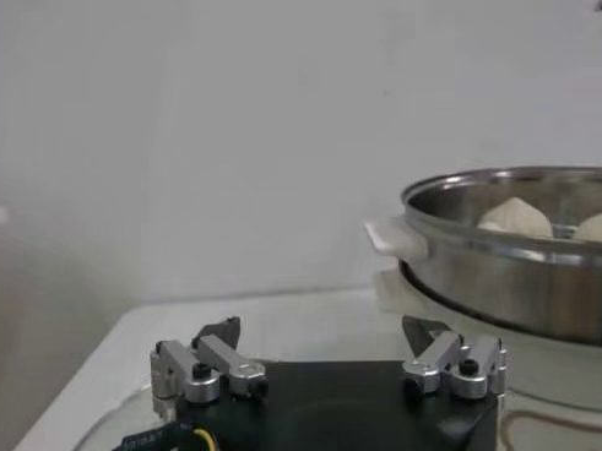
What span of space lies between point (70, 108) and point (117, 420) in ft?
1.523

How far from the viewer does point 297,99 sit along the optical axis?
2.047 feet

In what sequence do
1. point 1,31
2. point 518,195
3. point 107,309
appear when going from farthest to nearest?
point 107,309 > point 1,31 > point 518,195

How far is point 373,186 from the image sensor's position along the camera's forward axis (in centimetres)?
66.3

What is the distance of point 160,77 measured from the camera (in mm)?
612

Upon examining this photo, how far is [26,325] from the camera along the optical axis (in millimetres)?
720

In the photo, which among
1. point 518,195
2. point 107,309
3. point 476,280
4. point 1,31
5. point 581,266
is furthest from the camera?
point 107,309

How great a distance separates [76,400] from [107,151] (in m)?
0.369

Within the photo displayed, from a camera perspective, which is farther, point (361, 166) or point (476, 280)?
point (361, 166)

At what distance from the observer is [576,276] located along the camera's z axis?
256mm

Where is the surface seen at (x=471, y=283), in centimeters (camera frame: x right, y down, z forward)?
(13.0, 4.4, 30.5)

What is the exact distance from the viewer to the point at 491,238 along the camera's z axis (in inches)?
11.13

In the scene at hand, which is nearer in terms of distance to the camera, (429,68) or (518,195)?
(518,195)

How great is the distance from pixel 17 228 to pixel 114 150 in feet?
0.727

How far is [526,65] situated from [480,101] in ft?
0.275

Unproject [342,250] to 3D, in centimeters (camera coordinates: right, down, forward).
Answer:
(7.1, 4.3, 69.1)

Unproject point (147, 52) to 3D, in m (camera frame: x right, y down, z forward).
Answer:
(-0.229, -0.259, 0.601)

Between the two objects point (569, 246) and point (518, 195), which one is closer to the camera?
point (569, 246)

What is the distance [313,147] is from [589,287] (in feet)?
1.487

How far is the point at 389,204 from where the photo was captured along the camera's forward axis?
2.202 feet

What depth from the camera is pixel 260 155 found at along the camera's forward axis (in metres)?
0.646

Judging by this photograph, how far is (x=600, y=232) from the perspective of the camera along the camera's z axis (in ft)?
1.229

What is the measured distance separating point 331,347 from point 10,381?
637mm
